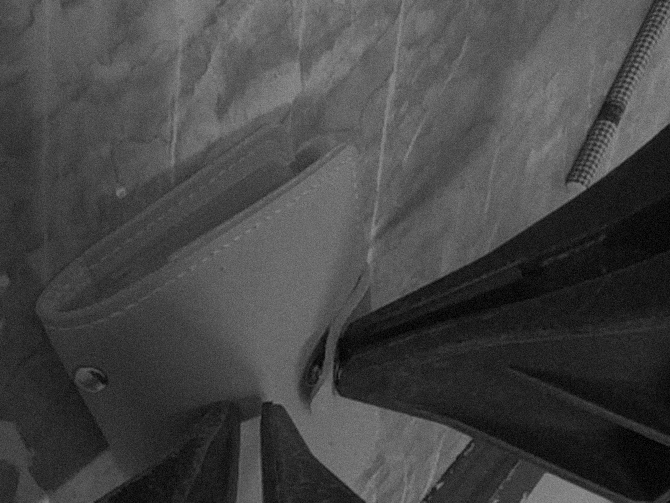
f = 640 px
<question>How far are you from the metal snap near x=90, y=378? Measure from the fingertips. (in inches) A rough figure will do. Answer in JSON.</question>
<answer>{"estimate_in": 2}</answer>
